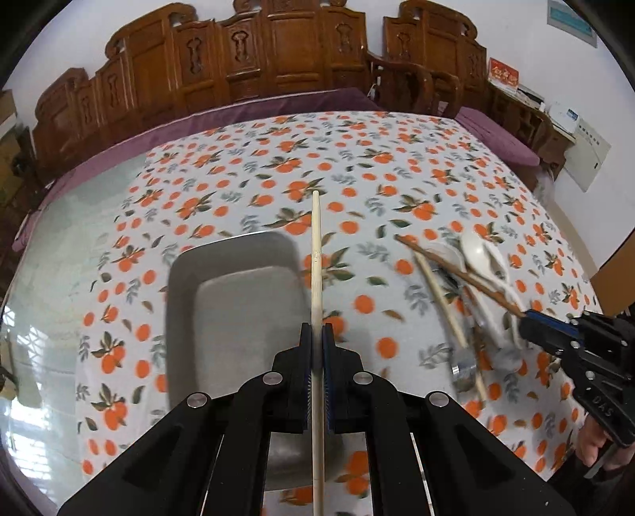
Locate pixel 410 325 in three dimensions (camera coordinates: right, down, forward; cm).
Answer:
(9.3, 5.5, 22.6)

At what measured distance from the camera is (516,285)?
0.808ft

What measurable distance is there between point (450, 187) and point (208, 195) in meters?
0.390

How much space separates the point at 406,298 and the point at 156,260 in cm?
30.9

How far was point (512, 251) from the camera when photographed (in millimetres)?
278

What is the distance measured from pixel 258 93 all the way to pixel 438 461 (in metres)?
1.262

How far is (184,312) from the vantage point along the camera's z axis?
0.211 metres

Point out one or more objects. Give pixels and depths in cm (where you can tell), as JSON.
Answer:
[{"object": "pale chopstick", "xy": [316, 254]}, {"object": "metal tray", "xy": [222, 294], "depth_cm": 24.2}]

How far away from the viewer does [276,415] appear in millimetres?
66

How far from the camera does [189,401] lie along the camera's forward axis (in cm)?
6.4

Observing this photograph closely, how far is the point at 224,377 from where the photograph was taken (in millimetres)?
196

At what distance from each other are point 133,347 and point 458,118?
1.259m

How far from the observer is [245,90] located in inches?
34.48

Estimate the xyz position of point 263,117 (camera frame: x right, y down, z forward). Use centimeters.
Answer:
(-19.8, -56.2, 75.6)

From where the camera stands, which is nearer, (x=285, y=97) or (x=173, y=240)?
(x=173, y=240)

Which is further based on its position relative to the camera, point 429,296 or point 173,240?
point 173,240

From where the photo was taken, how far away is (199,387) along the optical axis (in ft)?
0.618

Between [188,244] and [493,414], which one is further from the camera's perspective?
[188,244]
